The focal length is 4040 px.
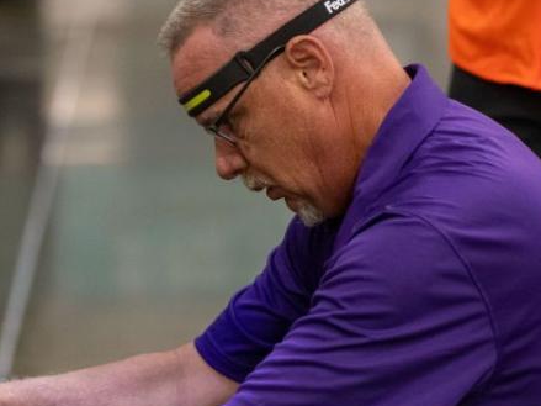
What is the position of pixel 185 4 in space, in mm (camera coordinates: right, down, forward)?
(-96, -224, 4566)

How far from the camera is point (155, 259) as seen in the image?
12.2 metres

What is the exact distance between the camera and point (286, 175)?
4.63 metres

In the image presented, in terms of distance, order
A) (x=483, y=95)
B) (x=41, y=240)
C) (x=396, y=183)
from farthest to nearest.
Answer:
(x=41, y=240) → (x=483, y=95) → (x=396, y=183)

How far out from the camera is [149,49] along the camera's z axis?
1842 cm

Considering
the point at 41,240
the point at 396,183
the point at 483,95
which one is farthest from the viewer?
the point at 41,240

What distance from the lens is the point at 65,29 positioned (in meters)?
19.8

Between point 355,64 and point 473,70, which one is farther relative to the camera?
point 473,70

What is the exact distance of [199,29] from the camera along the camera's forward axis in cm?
450

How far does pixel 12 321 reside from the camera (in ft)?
36.1

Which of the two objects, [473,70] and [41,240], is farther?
[41,240]

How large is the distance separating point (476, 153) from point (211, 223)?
27.9 feet

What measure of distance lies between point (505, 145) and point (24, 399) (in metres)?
0.82

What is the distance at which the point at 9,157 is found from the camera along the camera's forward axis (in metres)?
14.9

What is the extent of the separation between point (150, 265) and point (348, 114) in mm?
7499

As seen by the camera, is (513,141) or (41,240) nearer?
(513,141)

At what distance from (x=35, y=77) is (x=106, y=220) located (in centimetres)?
471

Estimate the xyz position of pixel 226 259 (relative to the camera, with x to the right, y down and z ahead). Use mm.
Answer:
(-132, 169, 12061)

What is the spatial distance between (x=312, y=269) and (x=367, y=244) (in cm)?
77

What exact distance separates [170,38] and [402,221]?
459 millimetres

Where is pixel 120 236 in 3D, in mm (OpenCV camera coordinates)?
(-473, 105, 12726)

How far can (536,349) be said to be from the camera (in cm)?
433

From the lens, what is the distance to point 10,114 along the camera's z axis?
53.4 feet
